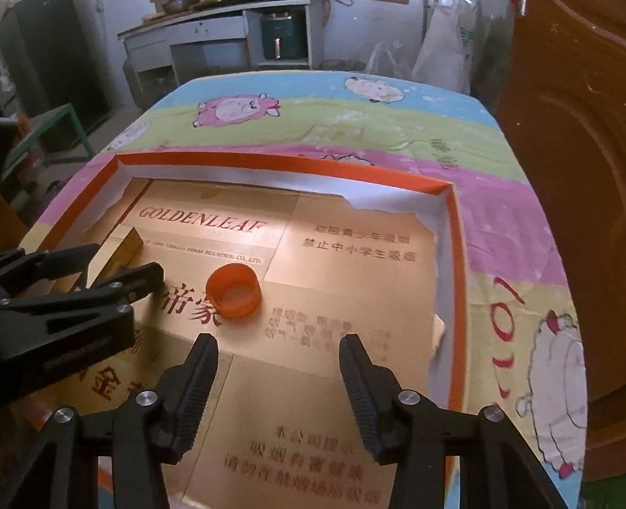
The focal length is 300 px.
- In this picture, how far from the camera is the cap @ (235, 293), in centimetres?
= 16.4
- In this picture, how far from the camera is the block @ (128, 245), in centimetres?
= 18.3
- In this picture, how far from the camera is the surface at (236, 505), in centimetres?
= 10.0
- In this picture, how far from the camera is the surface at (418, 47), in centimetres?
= 140.7
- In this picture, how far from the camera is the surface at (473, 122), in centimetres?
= 33.6
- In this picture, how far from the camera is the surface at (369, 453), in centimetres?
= 11.7
